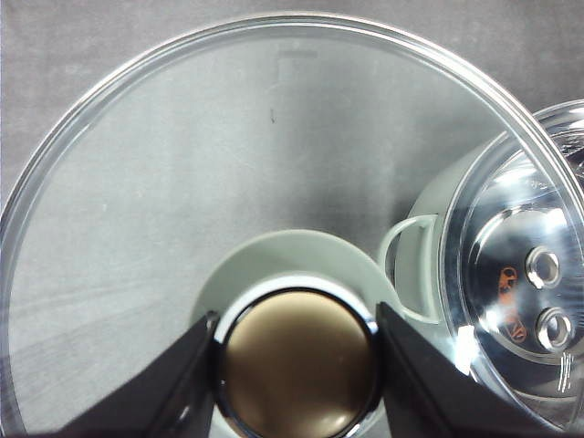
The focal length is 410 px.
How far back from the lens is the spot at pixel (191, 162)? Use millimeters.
428 mm

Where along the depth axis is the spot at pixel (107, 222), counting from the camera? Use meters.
0.418 m

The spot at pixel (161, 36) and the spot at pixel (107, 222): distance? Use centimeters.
21.0 cm

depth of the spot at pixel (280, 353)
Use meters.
0.093 m

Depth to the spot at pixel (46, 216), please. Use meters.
0.421 m

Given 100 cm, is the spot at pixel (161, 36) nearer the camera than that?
yes

